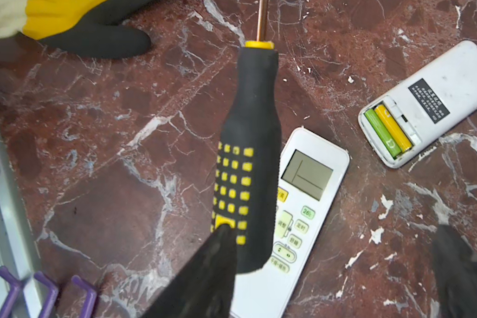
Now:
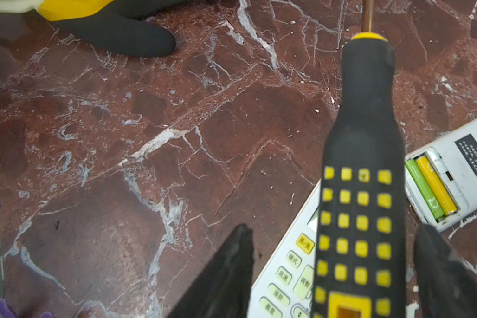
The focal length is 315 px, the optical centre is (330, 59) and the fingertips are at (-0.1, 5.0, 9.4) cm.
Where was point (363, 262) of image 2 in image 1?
[232, 200]
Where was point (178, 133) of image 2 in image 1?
[165, 120]
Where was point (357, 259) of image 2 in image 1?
[229, 199]
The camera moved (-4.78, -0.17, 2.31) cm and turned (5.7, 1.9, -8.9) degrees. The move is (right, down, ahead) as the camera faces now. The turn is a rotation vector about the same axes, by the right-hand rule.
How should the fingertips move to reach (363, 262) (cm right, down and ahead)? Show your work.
In image 1: (232, 200)
Lens distortion: small
Without the rotation = (232, 200) rotated by (-5.7, -1.9, 8.9) degrees = (191, 222)
Disparity in x = 191 - 363 = -172 px
Pixels from centre = 191 - 330 = -139 px
Depth = (focal length × move right - pixels from centre × move ahead) / disparity = (315 × (-4.78) - (-139) × 2.31) / (-172) = (-1505.7 - (-321.09)) / (-172) = -1184.61 / (-172) = 6.9 cm
Right of the camera ≈ 0.7 cm
Down from the camera ≈ 4.2 cm
From the fingertips = (right, down, depth) - fingertips = (0.7, 4.2, 6.9) - (-0.1, 5.0, 9.4) = (0.8, -0.8, -2.5) cm
If I closed now, would that point be between the fingertips? no
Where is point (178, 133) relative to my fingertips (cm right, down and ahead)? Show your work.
In image 1: (165, 120)
Lens distortion: small
Without the rotation = (165, 120) rotated by (-5.7, -1.9, 8.9) degrees = (138, 126)
Disparity in x = 138 - 178 = -40 px
Pixels from centre = 138 - 330 = -192 px
Depth = (focal length × move right - pixels from centre × move ahead) / disparity = (315 × (-4.78) - (-192) × 2.31) / (-40) = (-1505.7 - (-443.52)) / (-40) = -1062.18 / (-40) = 26.6 cm
Right of the camera ≈ -12.8 cm
Down from the camera ≈ 5.9 cm
From the fingertips = (right, down, depth) - fingertips = (-12.8, 5.9, 26.6) - (-0.1, 5.0, 9.4) = (-12.7, 0.9, 17.2) cm
If I closed now, would that point be between the fingertips? no
